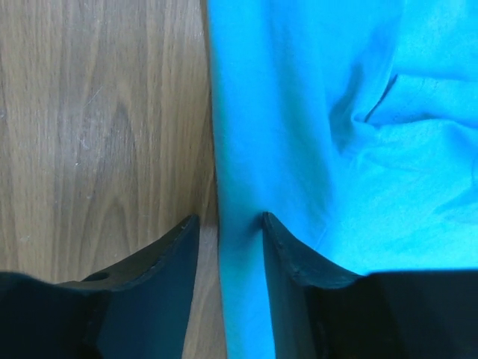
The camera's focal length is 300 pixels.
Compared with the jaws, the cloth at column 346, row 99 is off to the right.
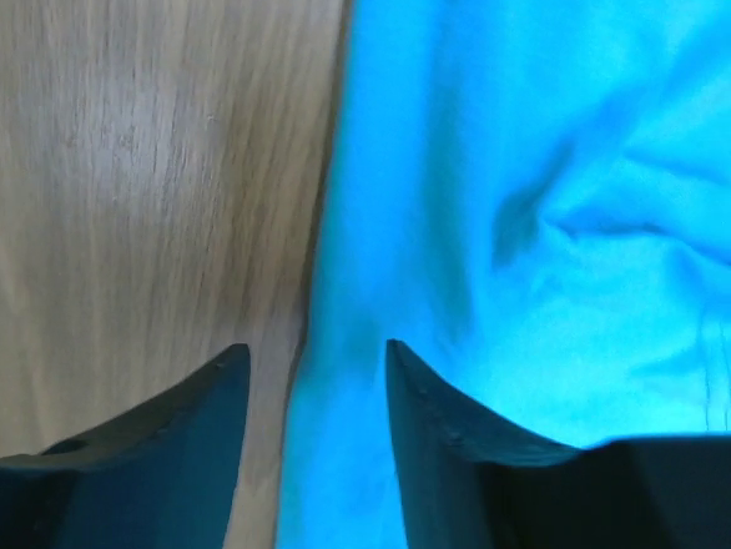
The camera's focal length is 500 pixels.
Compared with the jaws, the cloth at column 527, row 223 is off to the right.
